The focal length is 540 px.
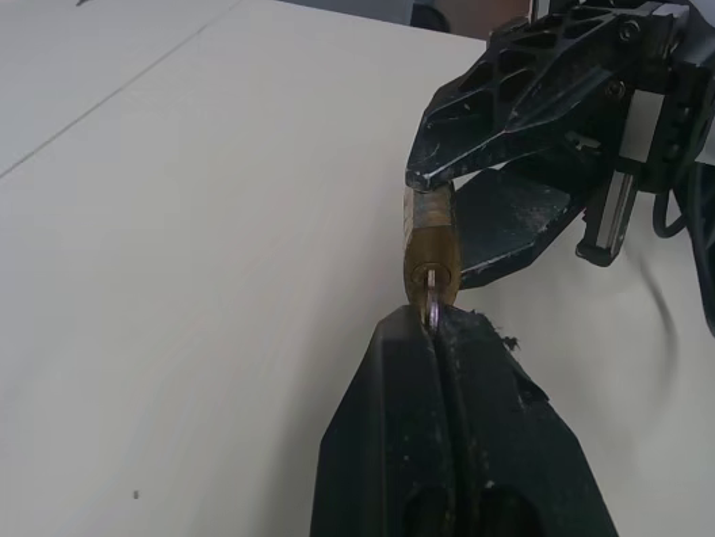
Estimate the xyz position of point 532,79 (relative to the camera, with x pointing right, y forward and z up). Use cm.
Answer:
(3.8, 11.6, 4.2)

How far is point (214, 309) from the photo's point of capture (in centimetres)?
23.7

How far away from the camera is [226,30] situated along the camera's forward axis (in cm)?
47.7

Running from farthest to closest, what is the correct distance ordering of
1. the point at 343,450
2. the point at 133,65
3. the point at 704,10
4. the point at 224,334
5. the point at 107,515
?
the point at 133,65
the point at 224,334
the point at 107,515
the point at 704,10
the point at 343,450

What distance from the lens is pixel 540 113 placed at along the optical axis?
11.2 centimetres

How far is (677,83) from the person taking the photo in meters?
0.122

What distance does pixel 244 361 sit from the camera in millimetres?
219

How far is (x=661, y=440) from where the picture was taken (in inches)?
8.20

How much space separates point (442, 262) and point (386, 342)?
2.8 centimetres

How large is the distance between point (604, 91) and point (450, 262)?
0.063 meters

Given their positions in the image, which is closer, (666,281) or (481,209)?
(481,209)

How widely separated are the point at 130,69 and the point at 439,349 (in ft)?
1.316

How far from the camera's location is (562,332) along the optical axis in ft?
0.806

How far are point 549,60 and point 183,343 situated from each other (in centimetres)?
17.3

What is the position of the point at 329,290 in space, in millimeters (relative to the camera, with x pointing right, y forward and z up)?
(-13, 252, -10)

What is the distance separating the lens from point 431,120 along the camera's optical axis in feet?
0.387

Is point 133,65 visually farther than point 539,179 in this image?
Yes

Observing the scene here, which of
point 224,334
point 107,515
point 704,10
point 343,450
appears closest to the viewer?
point 343,450

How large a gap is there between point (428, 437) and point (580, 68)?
0.319 ft

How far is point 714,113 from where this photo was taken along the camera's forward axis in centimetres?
13.2

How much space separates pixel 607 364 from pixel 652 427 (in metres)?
0.033

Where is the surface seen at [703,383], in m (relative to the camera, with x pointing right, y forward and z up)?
(0.156, 0.232, -0.052)

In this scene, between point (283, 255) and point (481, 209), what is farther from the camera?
point (283, 255)
